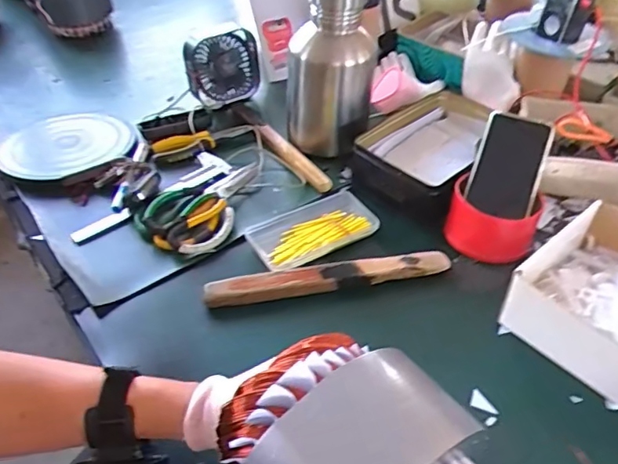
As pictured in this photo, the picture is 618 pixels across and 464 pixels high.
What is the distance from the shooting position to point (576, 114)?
2.451ft

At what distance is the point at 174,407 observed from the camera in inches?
16.21

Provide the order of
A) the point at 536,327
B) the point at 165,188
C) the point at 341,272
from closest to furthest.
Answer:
the point at 536,327
the point at 341,272
the point at 165,188

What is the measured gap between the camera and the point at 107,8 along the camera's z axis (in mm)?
1145

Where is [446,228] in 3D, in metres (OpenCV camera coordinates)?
(0.167, -0.004, 0.656)

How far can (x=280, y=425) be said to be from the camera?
0.977 feet

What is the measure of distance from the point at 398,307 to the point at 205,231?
250 mm

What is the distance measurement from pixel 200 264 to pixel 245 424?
1.139 ft

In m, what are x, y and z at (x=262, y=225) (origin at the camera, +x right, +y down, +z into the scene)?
(-0.058, -0.008, 0.673)

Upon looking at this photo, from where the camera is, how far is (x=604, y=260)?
1.995ft

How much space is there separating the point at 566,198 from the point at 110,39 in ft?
3.06

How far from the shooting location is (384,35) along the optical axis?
98.8cm

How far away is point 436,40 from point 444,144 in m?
0.28

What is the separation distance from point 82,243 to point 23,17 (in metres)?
0.84

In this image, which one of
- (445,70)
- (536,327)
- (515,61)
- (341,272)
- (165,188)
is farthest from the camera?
(445,70)

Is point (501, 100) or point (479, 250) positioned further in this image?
point (501, 100)

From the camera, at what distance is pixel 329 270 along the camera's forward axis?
613mm

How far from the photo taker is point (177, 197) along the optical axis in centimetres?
71.6

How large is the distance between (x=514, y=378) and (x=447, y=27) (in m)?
0.67

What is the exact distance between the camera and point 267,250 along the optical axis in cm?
66.1

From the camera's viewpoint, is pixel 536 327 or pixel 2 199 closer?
pixel 536 327

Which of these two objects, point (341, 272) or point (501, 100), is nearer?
point (341, 272)

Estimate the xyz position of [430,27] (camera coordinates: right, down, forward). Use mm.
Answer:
(223, -374, 986)
